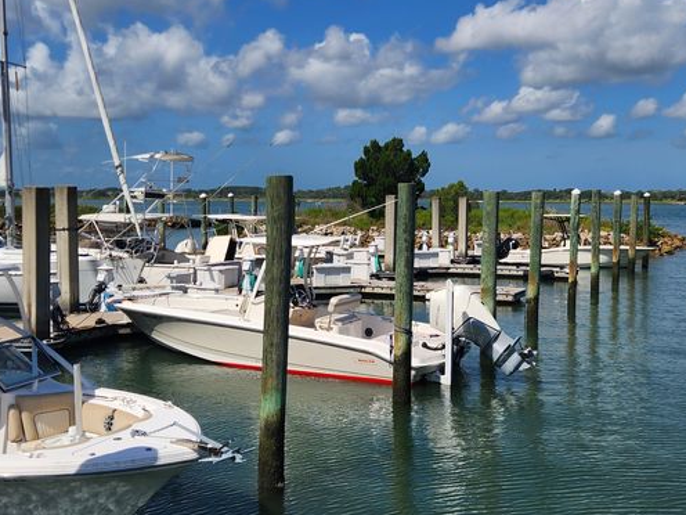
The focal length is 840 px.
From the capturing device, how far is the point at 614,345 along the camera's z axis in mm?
20735

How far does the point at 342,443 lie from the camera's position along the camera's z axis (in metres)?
12.8

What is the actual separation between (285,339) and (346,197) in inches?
2054

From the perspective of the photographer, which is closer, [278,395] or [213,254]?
[278,395]

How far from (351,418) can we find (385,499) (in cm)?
352

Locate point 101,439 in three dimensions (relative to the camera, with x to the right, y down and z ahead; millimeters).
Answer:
(-2434, 1834, 8422)

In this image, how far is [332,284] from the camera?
92.6 feet

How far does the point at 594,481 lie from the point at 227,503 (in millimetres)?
4907

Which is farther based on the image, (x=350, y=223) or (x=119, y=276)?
(x=350, y=223)

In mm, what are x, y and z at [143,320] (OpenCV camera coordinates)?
(-4506, 1419, 18824)

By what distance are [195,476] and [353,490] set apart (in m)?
2.14

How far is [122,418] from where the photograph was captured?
30.4 ft

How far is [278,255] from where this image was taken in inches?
386

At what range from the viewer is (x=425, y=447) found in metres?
12.7

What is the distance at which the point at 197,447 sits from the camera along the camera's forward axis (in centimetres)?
836

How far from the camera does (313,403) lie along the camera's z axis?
15029 millimetres

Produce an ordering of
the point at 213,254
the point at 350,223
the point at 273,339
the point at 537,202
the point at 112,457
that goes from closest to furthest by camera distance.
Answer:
the point at 112,457 < the point at 273,339 < the point at 537,202 < the point at 213,254 < the point at 350,223

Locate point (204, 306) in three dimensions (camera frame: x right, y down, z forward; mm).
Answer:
(-3116, 1101, 18716)

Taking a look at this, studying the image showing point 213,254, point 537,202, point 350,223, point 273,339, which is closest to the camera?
point 273,339

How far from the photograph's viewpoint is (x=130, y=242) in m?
26.9

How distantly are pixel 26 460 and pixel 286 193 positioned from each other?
4094mm

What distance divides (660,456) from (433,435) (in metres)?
3.38

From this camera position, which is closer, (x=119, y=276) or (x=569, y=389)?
(x=569, y=389)
